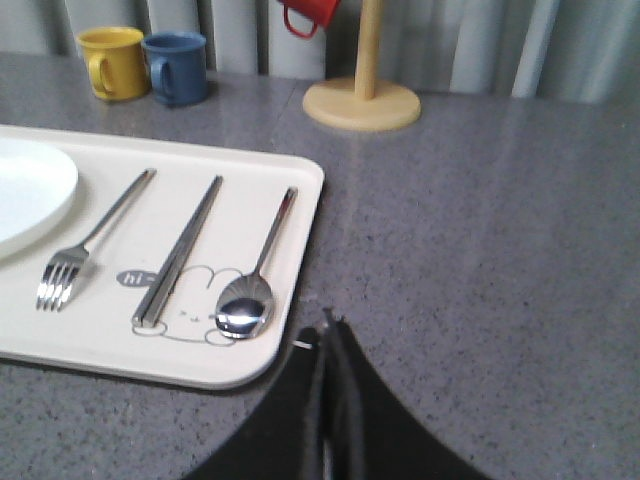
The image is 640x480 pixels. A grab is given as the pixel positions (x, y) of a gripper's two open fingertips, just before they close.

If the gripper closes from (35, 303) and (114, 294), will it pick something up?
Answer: No

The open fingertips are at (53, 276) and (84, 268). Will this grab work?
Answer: No

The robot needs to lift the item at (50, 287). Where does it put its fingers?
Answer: [[39, 273], [100, 278]]

